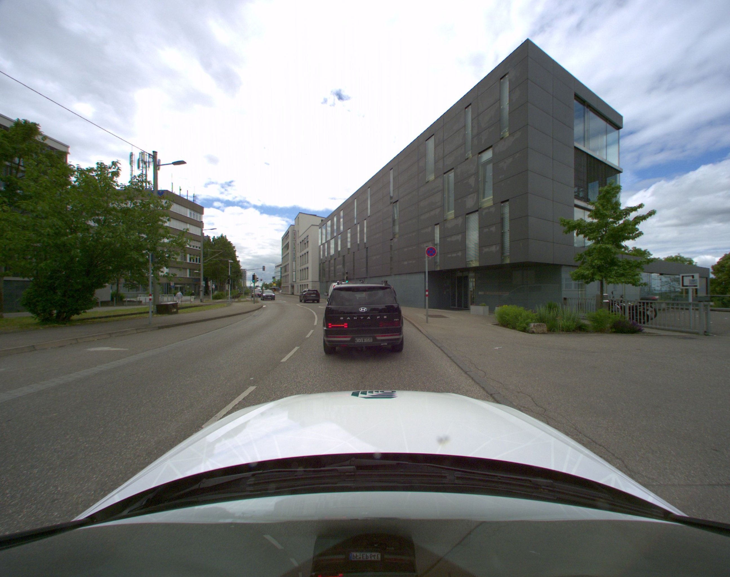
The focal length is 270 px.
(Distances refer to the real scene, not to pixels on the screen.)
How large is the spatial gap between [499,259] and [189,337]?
14271mm

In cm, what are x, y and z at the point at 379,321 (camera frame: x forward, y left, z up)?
(574, -20, -72)

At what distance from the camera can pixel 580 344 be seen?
7.03m

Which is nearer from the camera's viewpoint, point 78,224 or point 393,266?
point 78,224

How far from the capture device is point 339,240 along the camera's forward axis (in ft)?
129

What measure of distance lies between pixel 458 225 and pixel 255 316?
14.2 meters

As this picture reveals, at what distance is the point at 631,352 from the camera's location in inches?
244

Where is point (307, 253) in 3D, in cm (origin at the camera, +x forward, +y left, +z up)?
(6013, 1390, 716)

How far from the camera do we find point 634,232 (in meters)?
9.89

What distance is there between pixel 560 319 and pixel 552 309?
1567mm

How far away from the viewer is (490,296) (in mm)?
18490

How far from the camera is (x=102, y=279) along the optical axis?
11.5 m

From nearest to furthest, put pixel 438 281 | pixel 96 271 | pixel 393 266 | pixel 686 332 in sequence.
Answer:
pixel 686 332 → pixel 96 271 → pixel 438 281 → pixel 393 266

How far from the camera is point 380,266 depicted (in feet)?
88.7

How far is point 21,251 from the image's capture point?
8.93 meters

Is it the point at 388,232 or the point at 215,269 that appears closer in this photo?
the point at 388,232

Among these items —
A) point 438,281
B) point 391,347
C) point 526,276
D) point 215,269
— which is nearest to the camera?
point 391,347

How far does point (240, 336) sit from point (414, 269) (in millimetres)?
14803

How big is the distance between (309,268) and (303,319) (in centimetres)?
4489

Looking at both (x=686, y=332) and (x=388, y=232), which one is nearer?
(x=686, y=332)

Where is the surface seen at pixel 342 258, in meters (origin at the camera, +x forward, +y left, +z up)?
(37.53, 3.79, 3.85)

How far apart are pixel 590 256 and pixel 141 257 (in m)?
17.6

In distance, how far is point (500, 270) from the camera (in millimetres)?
17817
